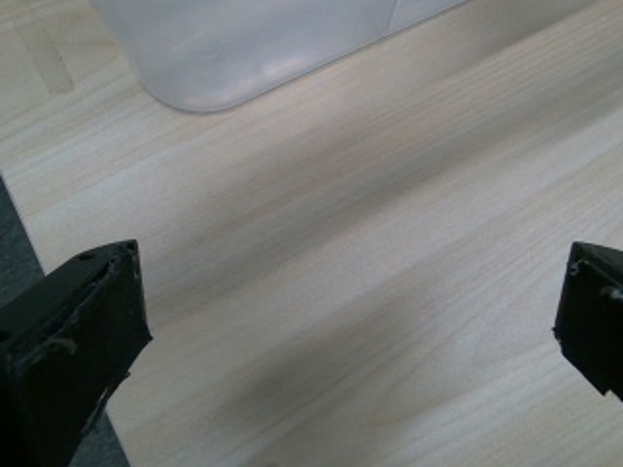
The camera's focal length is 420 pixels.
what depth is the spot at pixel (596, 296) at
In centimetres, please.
Approximately 7.8 cm.

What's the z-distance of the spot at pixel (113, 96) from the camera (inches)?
Approximately 6.3 in.

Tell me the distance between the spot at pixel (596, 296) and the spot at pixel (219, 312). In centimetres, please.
Approximately 10.9 cm.

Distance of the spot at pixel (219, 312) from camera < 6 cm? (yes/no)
No.

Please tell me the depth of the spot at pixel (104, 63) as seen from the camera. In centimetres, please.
Approximately 16.4 cm.

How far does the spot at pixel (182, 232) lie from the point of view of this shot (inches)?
Approximately 5.9 in.

